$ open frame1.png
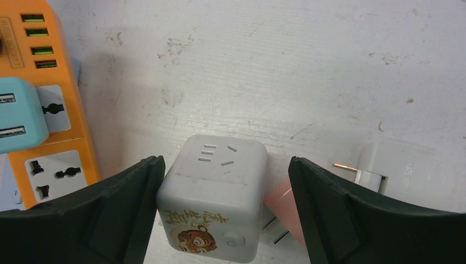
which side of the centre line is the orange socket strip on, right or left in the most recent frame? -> Left
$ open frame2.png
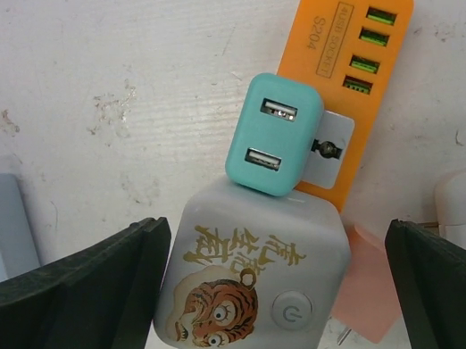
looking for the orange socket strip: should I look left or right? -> Right
